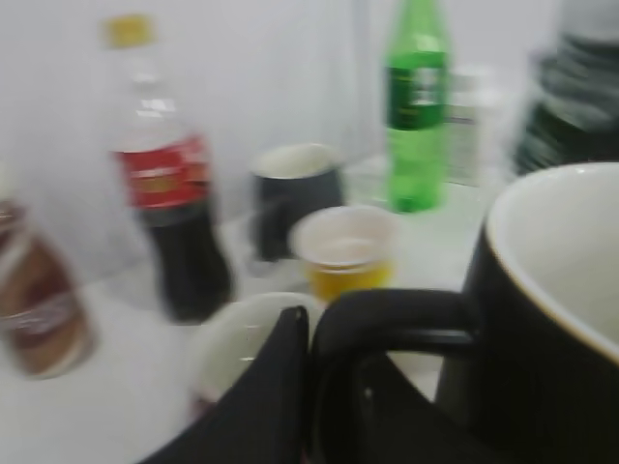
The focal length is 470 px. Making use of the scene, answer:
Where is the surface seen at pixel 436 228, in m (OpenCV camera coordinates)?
(0.126, 0.012, 0.472)

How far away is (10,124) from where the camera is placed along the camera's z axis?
0.383 meters

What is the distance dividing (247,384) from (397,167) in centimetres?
43.2

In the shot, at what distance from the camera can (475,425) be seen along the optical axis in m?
0.089

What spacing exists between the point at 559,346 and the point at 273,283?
36.6 cm

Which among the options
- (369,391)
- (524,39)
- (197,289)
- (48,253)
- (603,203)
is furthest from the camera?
(524,39)

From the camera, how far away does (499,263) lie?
0.080 meters

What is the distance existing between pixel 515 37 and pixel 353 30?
228mm

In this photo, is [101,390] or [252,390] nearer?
[252,390]

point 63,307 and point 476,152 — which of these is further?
point 476,152

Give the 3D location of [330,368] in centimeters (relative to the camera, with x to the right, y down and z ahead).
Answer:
(0.4, 2.8, 8.8)

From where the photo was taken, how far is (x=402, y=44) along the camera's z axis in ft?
1.412

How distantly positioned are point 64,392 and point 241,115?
309 mm

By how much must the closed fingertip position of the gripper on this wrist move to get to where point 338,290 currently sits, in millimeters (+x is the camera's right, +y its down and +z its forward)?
(17, 17, 191)

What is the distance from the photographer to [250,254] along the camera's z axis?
47.2 cm

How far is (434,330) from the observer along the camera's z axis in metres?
0.085

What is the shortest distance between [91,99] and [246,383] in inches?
15.58

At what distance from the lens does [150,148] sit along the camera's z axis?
12.51 inches

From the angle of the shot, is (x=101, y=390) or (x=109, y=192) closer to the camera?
(x=101, y=390)

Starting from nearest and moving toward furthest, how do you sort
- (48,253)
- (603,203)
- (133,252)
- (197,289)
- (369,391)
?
(369,391) < (603,203) < (48,253) < (197,289) < (133,252)

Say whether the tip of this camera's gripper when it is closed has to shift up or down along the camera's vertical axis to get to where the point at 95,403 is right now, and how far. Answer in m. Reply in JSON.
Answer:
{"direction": "down", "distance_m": 0.099}

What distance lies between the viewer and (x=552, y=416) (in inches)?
2.85

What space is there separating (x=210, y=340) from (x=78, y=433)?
134 millimetres

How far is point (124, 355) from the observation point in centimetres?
37.1

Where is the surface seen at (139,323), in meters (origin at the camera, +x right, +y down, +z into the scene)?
(-0.143, 0.090, 0.402)

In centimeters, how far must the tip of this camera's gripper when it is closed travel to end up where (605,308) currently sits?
7.4

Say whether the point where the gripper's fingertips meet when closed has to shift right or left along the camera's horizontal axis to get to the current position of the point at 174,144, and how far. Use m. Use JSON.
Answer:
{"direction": "left", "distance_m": 0.093}
